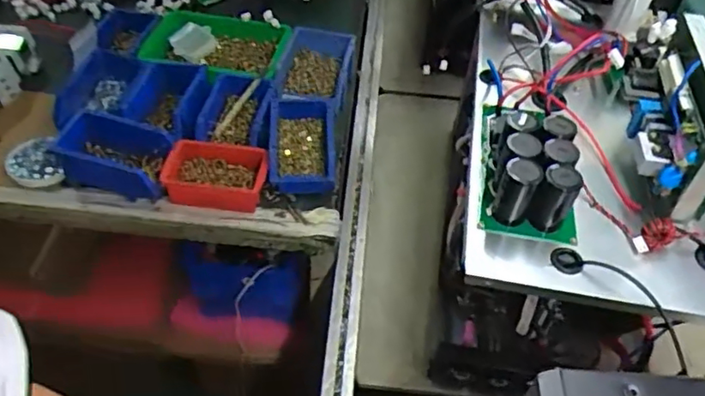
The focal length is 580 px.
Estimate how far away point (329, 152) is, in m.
0.905
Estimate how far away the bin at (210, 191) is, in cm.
87.6
